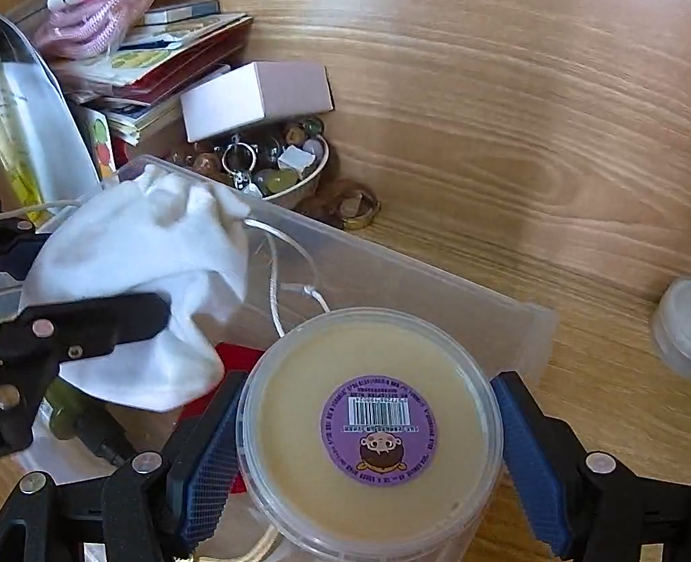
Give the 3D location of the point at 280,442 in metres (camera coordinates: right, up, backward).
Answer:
(-0.016, -0.039, -0.095)

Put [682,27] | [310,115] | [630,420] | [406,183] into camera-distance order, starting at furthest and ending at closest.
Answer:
1. [406,183]
2. [310,115]
3. [630,420]
4. [682,27]

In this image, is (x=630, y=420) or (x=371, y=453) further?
(x=630, y=420)

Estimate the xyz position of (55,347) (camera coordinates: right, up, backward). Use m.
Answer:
(-0.081, -0.019, -0.096)

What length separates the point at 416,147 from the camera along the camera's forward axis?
0.873 feet

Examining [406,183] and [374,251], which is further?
[406,183]

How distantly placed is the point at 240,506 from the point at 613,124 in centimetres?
27.8

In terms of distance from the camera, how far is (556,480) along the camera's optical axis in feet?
0.22

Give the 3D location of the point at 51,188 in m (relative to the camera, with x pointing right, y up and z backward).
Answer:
(-0.269, 0.082, -0.307)

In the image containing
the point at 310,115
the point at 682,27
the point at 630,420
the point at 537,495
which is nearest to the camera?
the point at 537,495

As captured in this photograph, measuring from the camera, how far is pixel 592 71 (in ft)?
0.58

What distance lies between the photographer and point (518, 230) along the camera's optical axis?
0.877 ft

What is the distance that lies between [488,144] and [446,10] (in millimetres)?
87

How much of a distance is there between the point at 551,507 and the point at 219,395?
0.267 ft

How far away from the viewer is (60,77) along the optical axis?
218 millimetres

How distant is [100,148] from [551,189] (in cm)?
29.7

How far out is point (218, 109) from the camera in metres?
0.23

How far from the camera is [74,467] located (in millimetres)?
176

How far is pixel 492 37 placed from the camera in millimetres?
195

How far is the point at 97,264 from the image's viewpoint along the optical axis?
0.393 feet

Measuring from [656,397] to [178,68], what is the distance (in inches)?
14.11

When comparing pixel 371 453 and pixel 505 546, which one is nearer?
pixel 371 453

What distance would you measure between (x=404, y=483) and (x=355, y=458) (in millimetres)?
13
